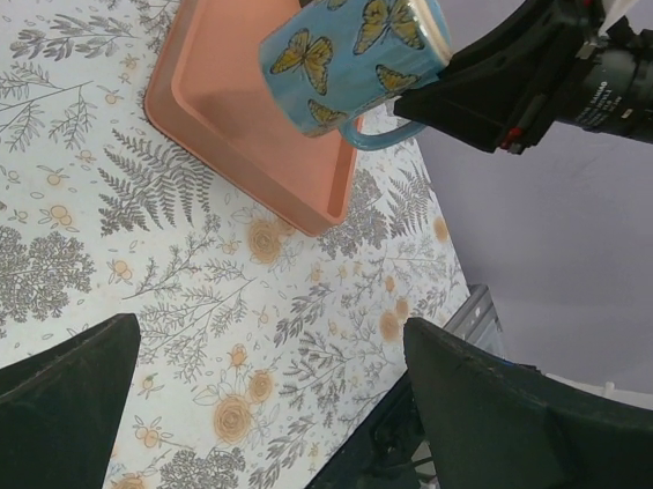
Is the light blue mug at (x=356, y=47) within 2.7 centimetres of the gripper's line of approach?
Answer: no
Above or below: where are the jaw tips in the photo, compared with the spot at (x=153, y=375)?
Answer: The jaw tips appear above the spot at (x=153, y=375) in the photo.
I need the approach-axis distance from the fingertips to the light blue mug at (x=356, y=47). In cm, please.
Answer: Looks like 21.1 centimetres.
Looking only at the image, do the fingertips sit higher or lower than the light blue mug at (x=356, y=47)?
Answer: The fingertips are lower in the image.
